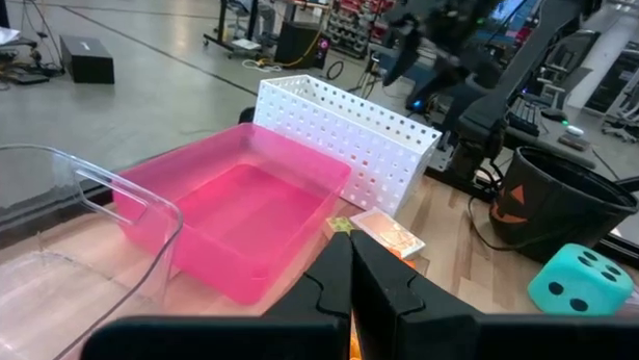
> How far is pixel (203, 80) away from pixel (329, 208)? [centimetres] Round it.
352 cm
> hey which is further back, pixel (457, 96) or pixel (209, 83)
pixel (209, 83)
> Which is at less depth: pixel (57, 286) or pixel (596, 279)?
pixel (57, 286)
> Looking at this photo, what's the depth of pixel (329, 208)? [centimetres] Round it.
47 cm
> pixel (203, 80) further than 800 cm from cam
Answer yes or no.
no
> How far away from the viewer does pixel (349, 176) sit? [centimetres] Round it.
51 cm
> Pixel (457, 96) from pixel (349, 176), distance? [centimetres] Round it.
68 cm
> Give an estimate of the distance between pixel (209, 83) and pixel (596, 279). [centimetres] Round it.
369 cm
